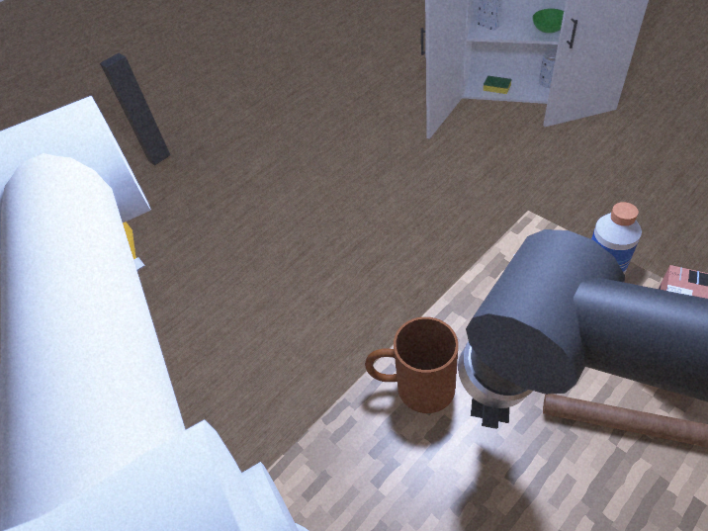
between the spot at (x=389, y=335) and the mug at (x=422, y=353) which is further from camera
Use a full sentence.
Given the spot at (x=389, y=335) and the mug at (x=422, y=353), the farther one from the lens is the spot at (x=389, y=335).

how far is the bottle at (x=619, y=232) from the mug at (x=422, y=353) in real life
No need to be exact. Use a full sentence.
Taking depth into account, the mug at (x=422, y=353) and the bottle at (x=619, y=232) are 0.3 meters apart.

Depth comparison between the spot at (x=322, y=304) and the bottle at (x=619, y=232): which is farther? Use a full sentence.
For the spot at (x=322, y=304) versus the bottle at (x=619, y=232), the deeper object is the spot at (x=322, y=304).

How far does the spot at (x=251, y=152) lie from the point of view of this shot? No need to be exact. Use a full sentence.
The spot at (x=251, y=152) appears at a camera distance of 2.6 meters.

